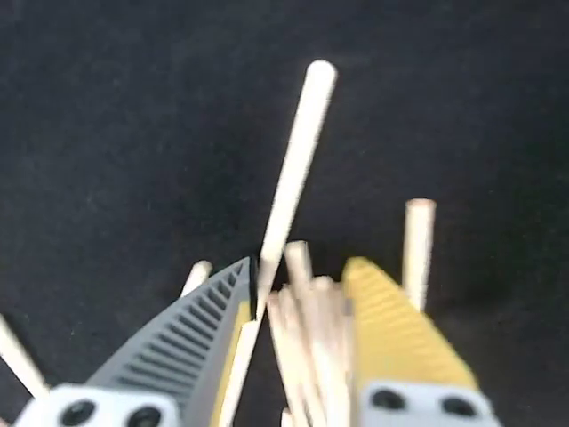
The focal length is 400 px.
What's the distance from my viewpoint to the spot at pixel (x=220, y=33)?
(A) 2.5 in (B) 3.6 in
B
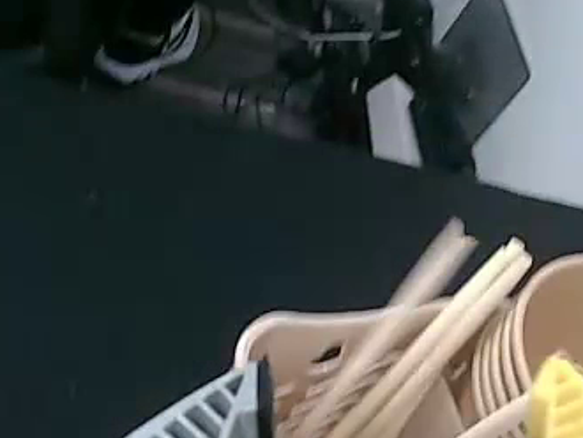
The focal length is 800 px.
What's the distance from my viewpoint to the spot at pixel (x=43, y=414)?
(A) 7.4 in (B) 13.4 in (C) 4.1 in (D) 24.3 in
B
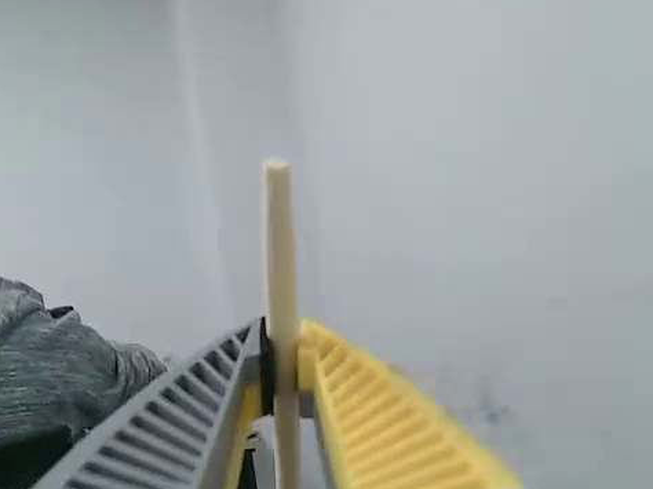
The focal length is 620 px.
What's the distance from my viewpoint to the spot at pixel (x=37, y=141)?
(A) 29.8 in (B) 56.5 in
B
